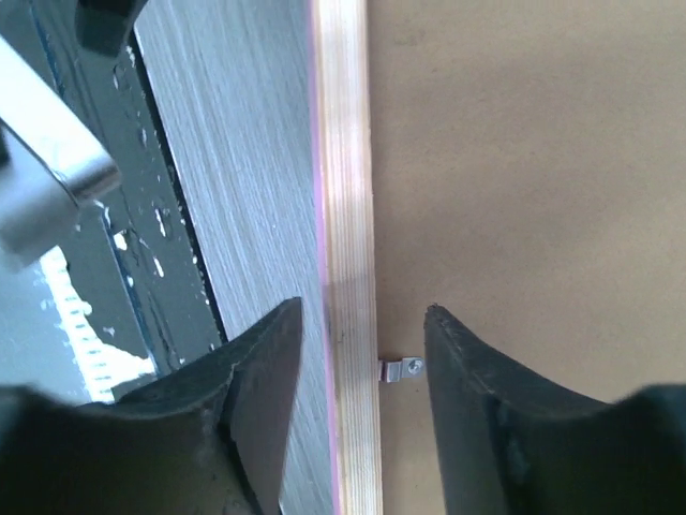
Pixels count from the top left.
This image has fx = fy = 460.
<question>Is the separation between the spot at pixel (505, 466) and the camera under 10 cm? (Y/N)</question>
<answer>Y</answer>
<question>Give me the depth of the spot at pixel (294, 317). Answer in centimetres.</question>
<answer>14.2 cm</answer>
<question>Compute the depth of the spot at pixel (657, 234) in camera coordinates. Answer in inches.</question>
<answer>9.7 in</answer>
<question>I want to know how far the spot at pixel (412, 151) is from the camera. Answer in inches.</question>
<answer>10.4 in</answer>
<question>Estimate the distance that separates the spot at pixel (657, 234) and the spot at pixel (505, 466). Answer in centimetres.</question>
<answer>24.1 cm</answer>
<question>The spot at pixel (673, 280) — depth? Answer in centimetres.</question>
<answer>25.1 cm</answer>
